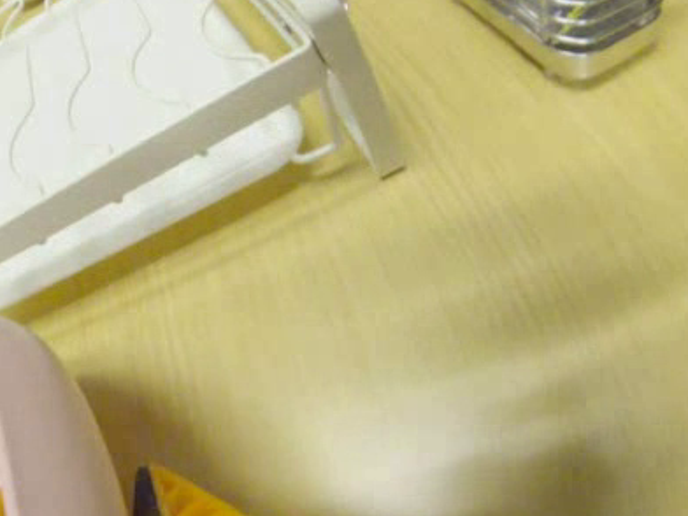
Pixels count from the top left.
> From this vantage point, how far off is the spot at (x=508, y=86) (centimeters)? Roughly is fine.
21 cm
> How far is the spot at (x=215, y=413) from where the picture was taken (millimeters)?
178 mm
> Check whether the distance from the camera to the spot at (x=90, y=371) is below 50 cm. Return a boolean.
true
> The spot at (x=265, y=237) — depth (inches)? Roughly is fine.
8 in
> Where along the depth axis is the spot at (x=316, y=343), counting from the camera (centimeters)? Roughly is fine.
18 cm
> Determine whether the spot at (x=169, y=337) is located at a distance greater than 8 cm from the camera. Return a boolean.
true
